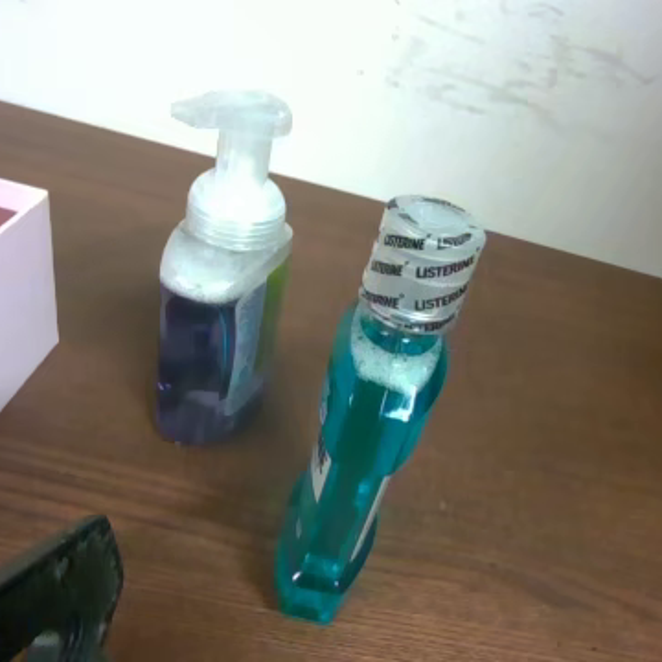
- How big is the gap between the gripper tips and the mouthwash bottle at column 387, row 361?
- roughly 0.088 m
